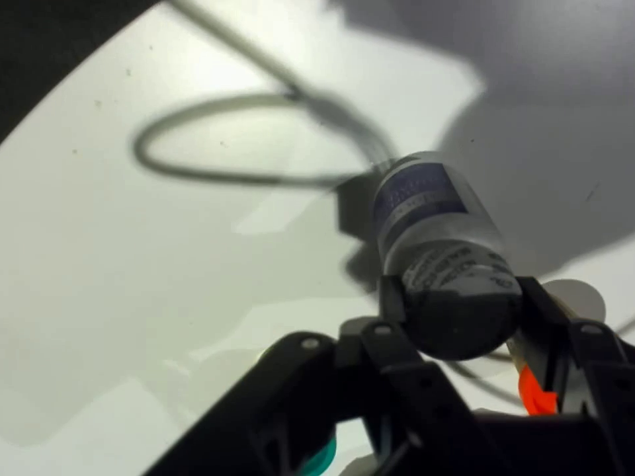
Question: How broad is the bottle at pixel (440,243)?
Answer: Somewhere near 3.8 centimetres.

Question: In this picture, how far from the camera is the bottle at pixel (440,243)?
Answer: About 15.5 centimetres.

